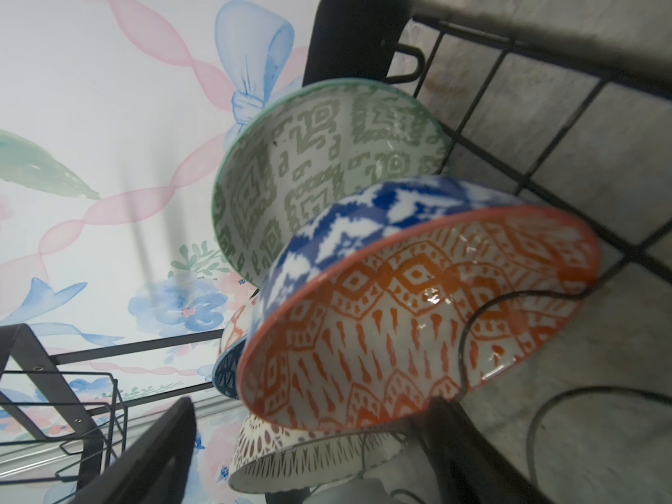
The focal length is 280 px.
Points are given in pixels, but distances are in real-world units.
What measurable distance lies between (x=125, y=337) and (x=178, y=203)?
25.8cm

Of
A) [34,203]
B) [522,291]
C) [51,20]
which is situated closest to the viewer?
[522,291]

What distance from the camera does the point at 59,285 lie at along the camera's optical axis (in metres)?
0.303

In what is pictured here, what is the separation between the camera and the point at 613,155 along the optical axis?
0.105m

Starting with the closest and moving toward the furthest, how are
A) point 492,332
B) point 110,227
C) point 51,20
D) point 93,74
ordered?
point 492,332, point 51,20, point 93,74, point 110,227

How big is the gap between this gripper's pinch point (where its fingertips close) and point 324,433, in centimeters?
3.8

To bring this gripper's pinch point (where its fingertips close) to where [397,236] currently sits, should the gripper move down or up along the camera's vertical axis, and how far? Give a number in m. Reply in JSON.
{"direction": "up", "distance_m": 0.054}

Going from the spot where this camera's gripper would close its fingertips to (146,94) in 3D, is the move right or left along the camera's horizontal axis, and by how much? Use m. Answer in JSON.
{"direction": "left", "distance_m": 0.143}

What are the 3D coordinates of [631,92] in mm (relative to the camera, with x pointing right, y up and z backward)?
(95, 48, -101)

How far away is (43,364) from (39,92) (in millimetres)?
188

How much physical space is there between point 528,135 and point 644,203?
0.045m

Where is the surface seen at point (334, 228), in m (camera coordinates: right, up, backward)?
(-0.001, 0.005, -0.070)

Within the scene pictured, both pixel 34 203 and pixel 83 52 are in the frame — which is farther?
pixel 34 203

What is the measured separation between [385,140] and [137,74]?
0.650 ft

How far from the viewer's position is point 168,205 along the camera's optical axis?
28.7cm

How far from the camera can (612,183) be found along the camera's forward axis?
0.106m

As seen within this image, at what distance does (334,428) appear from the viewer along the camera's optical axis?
0.413ft

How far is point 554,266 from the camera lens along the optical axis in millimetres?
96

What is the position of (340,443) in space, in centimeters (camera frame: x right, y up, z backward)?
(0.2, -14.0, -22.0)

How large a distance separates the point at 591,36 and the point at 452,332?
0.117 metres

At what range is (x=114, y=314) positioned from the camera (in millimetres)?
365

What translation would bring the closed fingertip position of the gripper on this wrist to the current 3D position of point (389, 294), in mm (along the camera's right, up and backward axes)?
(37, 30, -54)

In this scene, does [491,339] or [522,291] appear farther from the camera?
[491,339]

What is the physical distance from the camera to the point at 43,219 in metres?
0.247

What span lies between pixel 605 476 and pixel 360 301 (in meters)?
0.105

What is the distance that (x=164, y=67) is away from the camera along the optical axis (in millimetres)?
208
